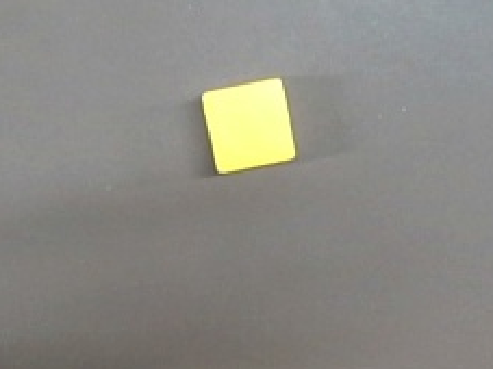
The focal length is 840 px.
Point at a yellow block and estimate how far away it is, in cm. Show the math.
Position in the image: (246, 116)
Edge pixels: (208, 134), (289, 118)
Apparent size = sqrt((289 - 208)^2 + (134 - 118)^2) = 83 px
Real size: about 5.1 cm
Depth = focal length * real size / apparent size = 840 * 5.1 / 83 = 51.6 cm
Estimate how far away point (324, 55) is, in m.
0.55
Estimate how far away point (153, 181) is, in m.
0.57
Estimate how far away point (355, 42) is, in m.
0.55
